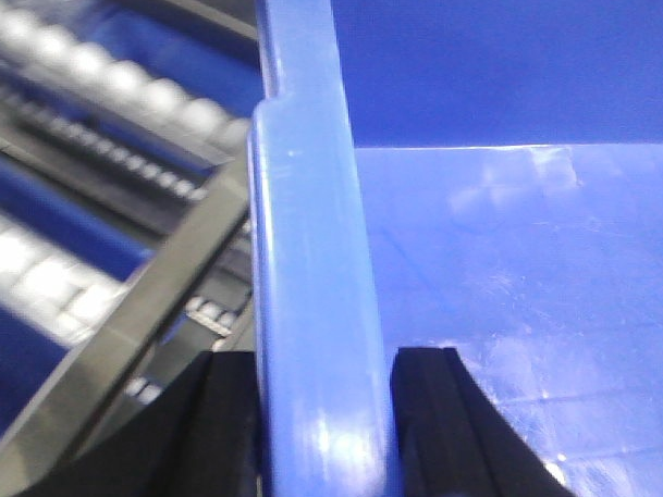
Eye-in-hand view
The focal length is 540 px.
Q1. Along the viewing direction, how far away is the spot at (568, 162)? I need it in millimeters.
A1. The spot at (568, 162) sits about 339mm away.

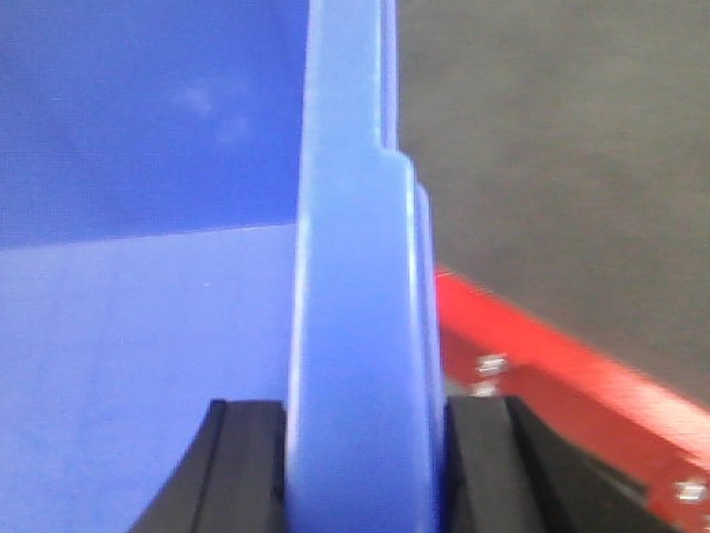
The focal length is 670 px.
Q2. Along the viewing direction, how far away is the belt at (362, 308)? I need it in millimeters.
A2. The belt at (362, 308) sits about 111mm away.

